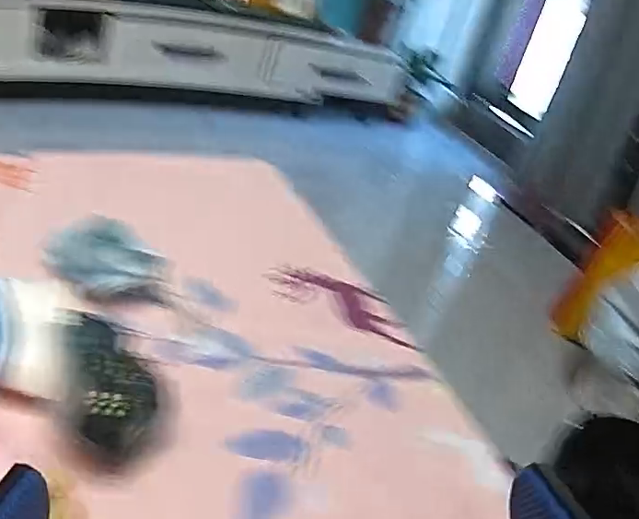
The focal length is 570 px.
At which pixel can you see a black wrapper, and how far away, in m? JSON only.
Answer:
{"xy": [115, 391], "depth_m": 0.268}

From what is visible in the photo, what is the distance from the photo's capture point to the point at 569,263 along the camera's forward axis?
192.2 centimetres

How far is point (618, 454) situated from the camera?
0.456 meters

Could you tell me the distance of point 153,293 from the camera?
0.413 m

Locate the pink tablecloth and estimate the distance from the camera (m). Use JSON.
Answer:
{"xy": [343, 299], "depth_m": 0.486}

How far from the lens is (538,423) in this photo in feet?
3.624

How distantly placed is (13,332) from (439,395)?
0.301 meters

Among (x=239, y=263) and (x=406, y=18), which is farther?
(x=406, y=18)

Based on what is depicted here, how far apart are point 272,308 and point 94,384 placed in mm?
202

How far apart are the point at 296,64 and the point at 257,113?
0.246m

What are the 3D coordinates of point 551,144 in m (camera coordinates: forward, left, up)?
(2.306, -1.019, 0.516)

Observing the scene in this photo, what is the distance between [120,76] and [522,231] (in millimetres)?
1539

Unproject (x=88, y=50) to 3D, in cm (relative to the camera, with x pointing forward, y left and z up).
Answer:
(173.3, 77.1, 73.1)

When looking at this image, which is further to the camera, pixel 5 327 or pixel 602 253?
pixel 602 253

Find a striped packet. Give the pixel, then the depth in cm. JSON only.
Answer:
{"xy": [5, 336], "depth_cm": 28.4}

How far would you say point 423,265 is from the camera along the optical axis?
152.7cm

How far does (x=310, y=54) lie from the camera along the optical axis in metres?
2.114

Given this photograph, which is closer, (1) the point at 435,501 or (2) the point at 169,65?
(1) the point at 435,501

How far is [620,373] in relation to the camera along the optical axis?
106.2 centimetres

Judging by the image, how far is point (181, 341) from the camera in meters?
0.379
